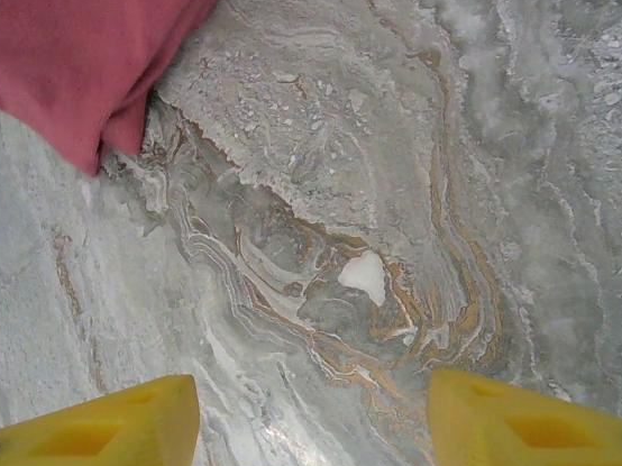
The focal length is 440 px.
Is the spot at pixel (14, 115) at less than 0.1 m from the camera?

Nope

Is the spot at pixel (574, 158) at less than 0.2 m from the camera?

Yep

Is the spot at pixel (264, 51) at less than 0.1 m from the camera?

Nope

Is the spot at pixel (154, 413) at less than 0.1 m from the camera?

Yep

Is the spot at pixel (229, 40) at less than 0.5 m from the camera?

Yep

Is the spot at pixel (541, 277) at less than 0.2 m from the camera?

Yep

